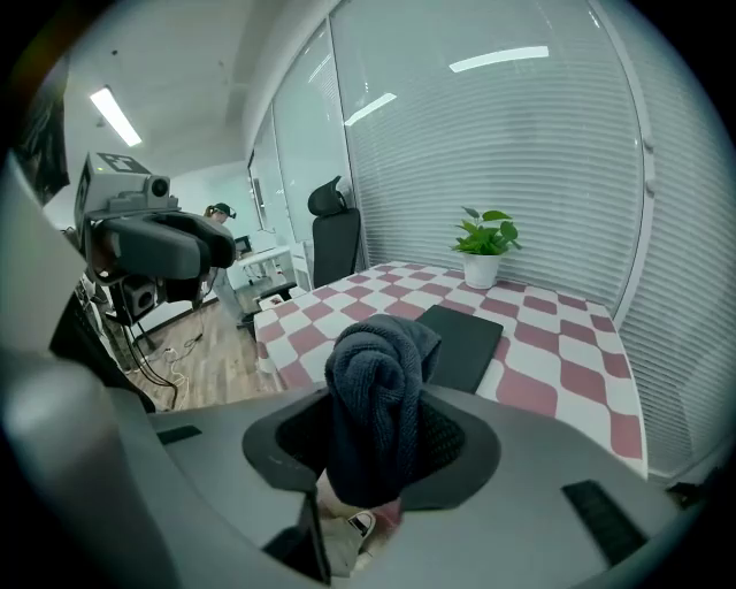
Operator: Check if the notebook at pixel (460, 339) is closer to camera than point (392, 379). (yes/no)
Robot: no
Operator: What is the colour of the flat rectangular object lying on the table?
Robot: Black or very dark grey
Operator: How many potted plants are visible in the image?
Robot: There is one potted plant visible.
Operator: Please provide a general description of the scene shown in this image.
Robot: The image shows an indoor workspace viewed through a wide-angle lens, with a gripper holding a bunched fabric item in the foreground. Behind it is a table with a checked covering, on which a flat rectangular object and a potted plant rest. Glass partitions with blinds line one side, and a person stands in the background.
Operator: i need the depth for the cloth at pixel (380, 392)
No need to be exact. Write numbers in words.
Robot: three inches
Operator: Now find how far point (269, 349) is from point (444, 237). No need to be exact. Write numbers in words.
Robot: twenty-six inches
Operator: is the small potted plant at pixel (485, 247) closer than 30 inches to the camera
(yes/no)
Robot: yes
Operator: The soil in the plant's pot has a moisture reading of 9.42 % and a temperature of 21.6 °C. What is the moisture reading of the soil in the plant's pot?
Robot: 9.42 %
